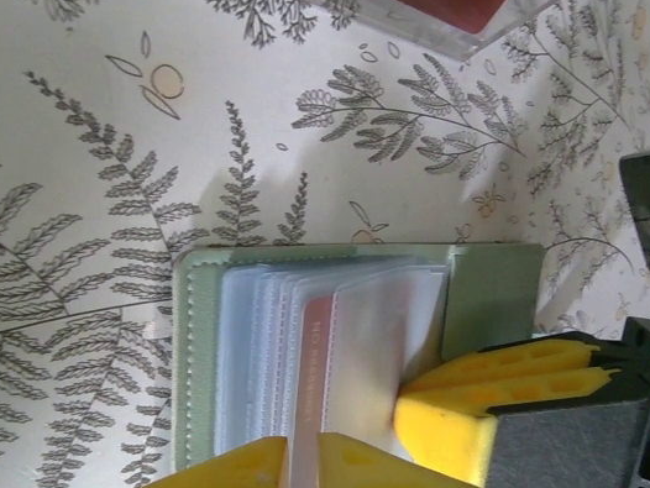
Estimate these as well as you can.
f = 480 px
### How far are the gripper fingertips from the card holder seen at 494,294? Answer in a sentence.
It measures 12.6 cm.

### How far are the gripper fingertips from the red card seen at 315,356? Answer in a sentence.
It measures 3.7 cm.

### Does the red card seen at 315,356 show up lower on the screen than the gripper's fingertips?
No.

